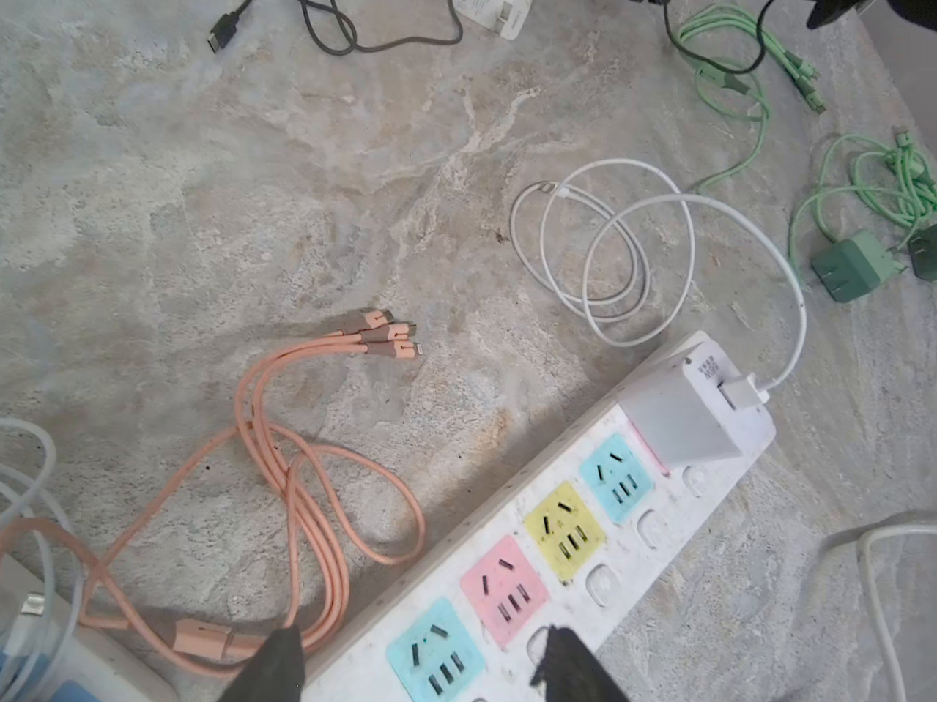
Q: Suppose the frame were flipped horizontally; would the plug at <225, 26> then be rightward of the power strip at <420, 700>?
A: yes
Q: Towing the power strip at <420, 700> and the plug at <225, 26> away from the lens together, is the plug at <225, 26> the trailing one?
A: no
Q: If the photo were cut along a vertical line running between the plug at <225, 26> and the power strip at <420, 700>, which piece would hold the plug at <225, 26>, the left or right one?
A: left
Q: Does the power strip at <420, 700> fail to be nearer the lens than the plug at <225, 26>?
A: no
